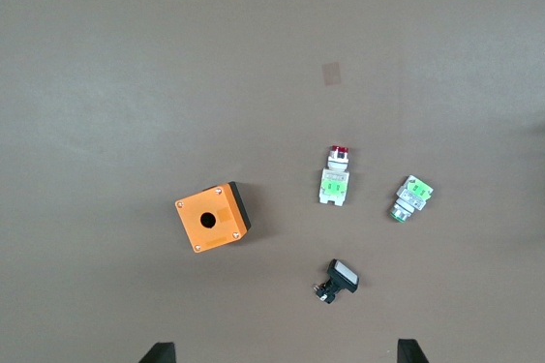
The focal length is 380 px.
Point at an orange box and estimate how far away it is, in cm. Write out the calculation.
Location: (214, 215)
Opposite edges: (184, 228), (243, 207)
Size in the image = √((243 − 184)² + (228 − 207)²) = 63 px
Physical size ≈ 8.4 cm
Depth = focal length × physical size / size in the image = 380 × 8.4 / 63 = 50.7 cm
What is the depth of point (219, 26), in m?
0.52
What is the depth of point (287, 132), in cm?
53.9
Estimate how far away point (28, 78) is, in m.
0.55
